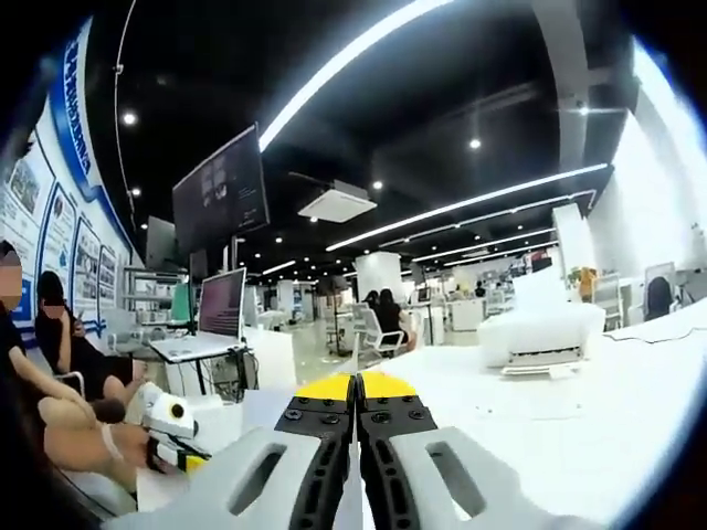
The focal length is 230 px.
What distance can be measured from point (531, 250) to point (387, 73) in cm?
552.7

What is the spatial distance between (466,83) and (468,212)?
3.403m

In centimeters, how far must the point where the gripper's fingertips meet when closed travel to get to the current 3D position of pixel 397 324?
307.7

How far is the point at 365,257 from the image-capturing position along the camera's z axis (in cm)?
537.6

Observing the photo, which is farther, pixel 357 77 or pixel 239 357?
pixel 357 77

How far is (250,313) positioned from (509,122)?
4.645 meters

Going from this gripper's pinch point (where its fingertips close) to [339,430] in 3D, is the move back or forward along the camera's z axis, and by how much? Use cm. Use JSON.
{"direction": "back", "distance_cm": 6.4}

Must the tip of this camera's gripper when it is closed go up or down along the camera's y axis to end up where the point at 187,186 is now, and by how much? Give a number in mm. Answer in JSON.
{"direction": "up", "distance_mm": 415}

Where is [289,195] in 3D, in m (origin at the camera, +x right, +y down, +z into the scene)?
(-1.057, -1.201, 3.611)

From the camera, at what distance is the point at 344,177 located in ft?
10.832

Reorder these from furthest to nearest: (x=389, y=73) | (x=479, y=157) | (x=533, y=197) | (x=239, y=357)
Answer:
(x=533, y=197) → (x=479, y=157) → (x=389, y=73) → (x=239, y=357)

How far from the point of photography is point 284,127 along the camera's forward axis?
174.3 cm

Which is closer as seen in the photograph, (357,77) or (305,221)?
(357,77)

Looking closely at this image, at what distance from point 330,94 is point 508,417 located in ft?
8.449

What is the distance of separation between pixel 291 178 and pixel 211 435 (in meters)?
3.351

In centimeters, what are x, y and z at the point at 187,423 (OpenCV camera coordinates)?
(-24.9, 23.1, 22.0)

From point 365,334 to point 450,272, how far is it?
293.2 cm

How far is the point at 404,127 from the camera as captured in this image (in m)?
2.339

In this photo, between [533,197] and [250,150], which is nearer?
[250,150]

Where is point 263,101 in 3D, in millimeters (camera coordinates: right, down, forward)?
(-890, -1649, 1721)

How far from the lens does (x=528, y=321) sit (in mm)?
510

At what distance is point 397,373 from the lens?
728 mm

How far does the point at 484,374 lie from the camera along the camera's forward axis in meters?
0.562

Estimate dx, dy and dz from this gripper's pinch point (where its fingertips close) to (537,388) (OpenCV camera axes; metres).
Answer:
(0.421, 0.227, 0.239)

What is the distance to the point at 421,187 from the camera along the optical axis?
3.658m

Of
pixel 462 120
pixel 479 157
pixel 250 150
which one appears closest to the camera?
pixel 250 150

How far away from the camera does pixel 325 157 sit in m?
2.821
